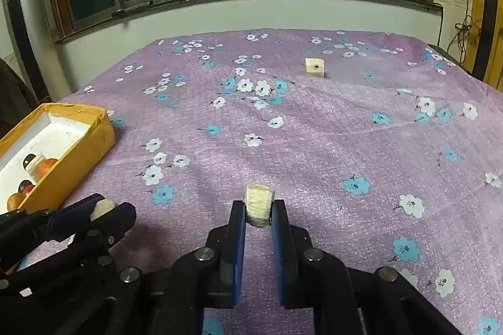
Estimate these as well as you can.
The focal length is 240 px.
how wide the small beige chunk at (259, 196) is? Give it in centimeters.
1.2 centimeters
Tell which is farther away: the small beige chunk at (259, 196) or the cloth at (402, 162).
the cloth
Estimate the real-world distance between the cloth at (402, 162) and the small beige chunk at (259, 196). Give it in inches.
6.1 inches
